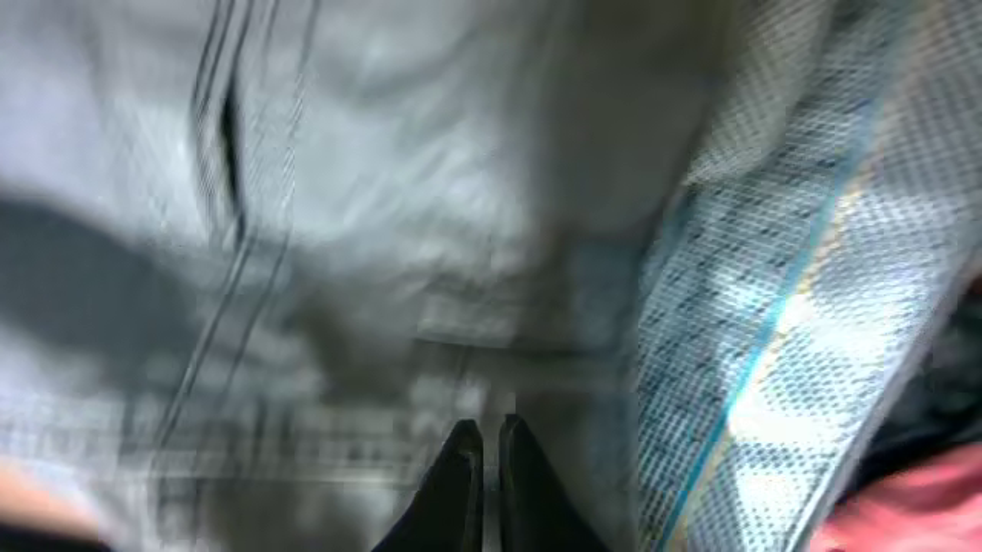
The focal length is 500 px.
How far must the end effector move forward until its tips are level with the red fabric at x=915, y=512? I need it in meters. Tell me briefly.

0.044m ahead.

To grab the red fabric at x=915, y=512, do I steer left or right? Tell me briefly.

Right!

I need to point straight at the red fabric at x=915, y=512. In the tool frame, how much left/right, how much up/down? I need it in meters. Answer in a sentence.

It's 0.140m right and 0.067m down in the gripper's frame.

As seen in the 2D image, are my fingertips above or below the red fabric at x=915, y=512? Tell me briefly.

In the 2D image, the fingertips are above the red fabric at x=915, y=512.

